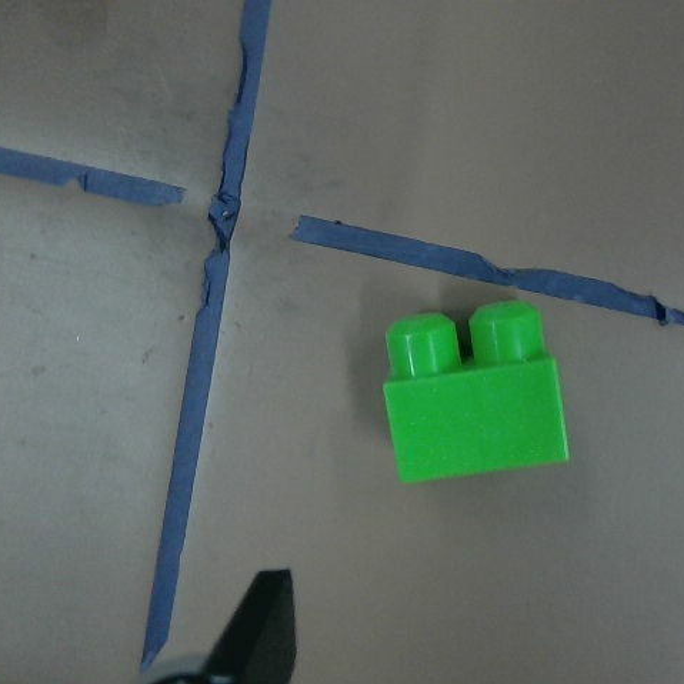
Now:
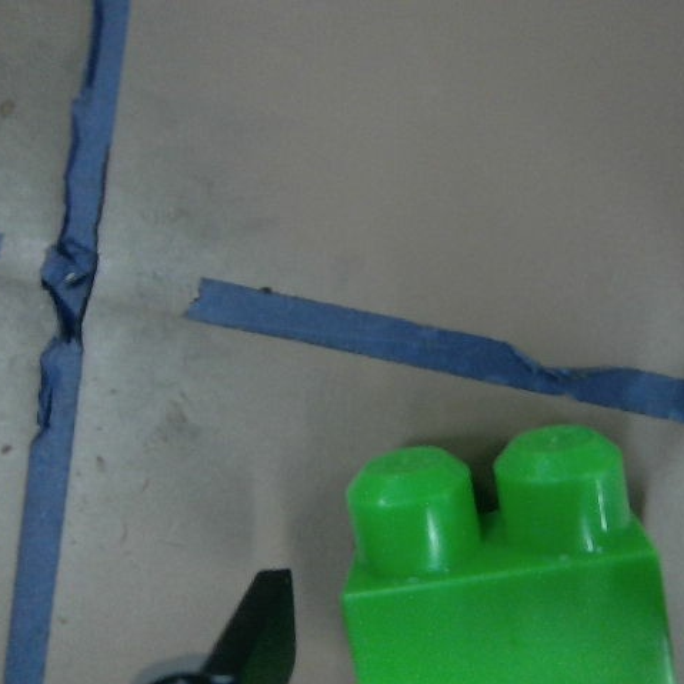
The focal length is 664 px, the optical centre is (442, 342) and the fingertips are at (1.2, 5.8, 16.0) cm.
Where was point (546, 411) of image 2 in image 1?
[500, 294]
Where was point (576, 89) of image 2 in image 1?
[518, 106]
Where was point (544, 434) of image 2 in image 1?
[498, 304]
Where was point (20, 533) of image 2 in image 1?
[188, 369]
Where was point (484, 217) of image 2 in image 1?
[465, 180]
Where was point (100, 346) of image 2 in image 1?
[240, 255]
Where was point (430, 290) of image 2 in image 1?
[434, 223]
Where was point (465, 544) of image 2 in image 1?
[451, 360]
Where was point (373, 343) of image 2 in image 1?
[400, 254]
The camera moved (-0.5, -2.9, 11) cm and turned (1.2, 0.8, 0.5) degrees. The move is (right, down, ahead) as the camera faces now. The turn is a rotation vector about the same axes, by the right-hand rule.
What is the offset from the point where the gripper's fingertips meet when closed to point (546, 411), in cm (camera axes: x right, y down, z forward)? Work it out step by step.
In image 1: (500, 294)
Lens distortion: small
With the camera's turn undone = (500, 294) rotated by (-1.2, -0.8, -0.5) degrees = (490, 308)
Parallax in y = 308 - 411 = -103 px
Pixels from centre = 308 - 342 = -34 px
Depth = (focal length * move down - pixels from centre * move ahead) / parallax = (664 * (-2.9) - (-34) * 11) / (-103) = (-1925.6 - (-374)) / (-103) = -1551.6 / (-103) = 15.1 cm
Right of the camera = (x - centre x) * depth / focal length = (546 - 442) * 15.1 / 664 = 2.4 cm
Down from the camera = (y - centre y) * depth / focal length = (411 - 342) * 15.1 / 664 = 1.6 cm
Offset = (right, down, depth) - fingertips = (2.4, 1.6, 15.1) - (1.2, 5.8, 16.0) = (1.2, -4.2, -0.9) cm
Between the fingers? no
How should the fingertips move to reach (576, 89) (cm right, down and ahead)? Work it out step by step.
In image 1: (518, 106)
Lens distortion: small
With the camera's turn undone = (518, 106) rotated by (-1.2, -0.8, -0.5) degrees = (506, 121)
Parallax in x = 506 - 576 = -70 px
Pixels from centre = 506 - 442 = 64 px
Depth = (focal length * move right - pixels from centre * move ahead) / parallax = (664 * (-0.5) - 64 * 11) / (-70) = (-332 - 704) / (-70) = -1036 / (-70) = 14.8 cm
Right of the camera = (x - centre x) * depth / focal length = (576 - 442) * 14.8 / 664 = 3.0 cm
Down from the camera = (y - centre y) * depth / focal length = (89 - 342) * 14.8 / 664 = -5.6 cm
Offset = (right, down, depth) - fingertips = (3.0, -5.6, 14.8) - (1.2, 5.8, 16.0) = (1.8, -11.4, -1.2) cm
Between the fingers? no
